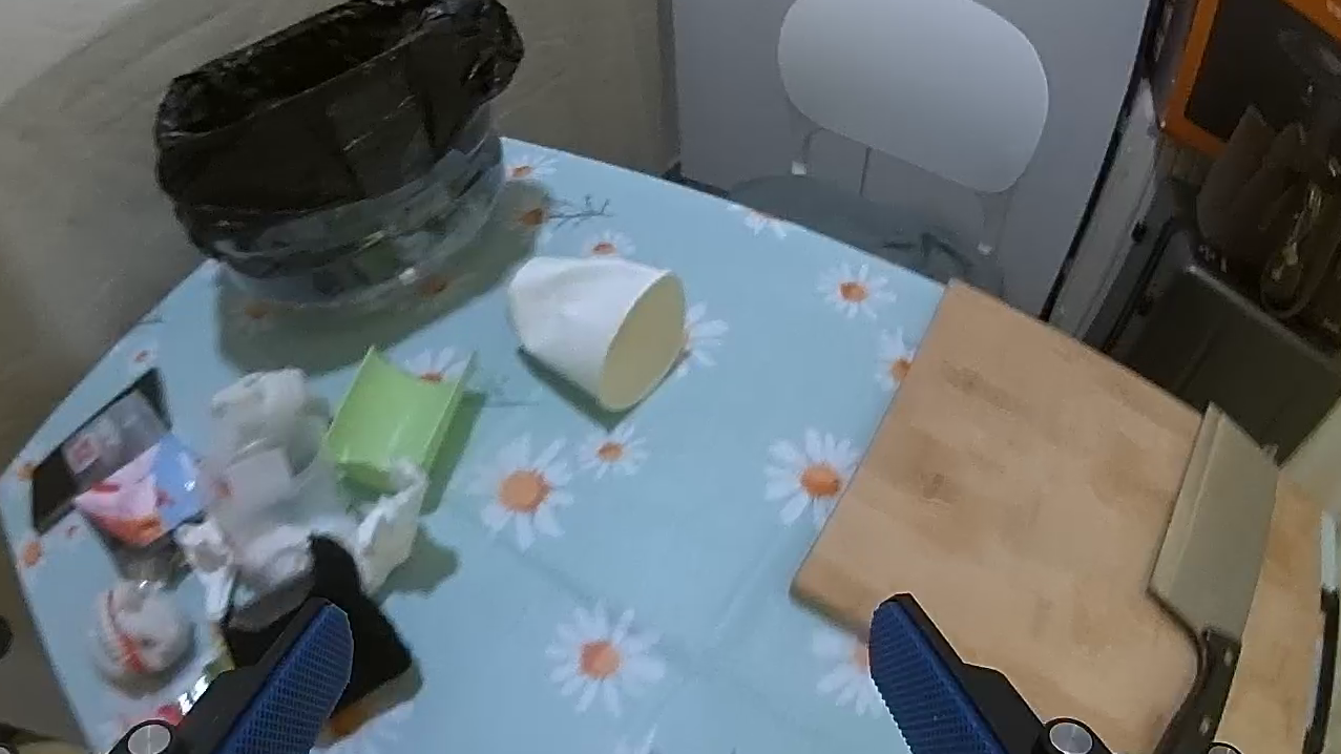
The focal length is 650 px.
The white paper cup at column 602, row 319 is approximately 0.10 m in width.
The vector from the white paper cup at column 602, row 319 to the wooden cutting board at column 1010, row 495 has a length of 0.24 m.
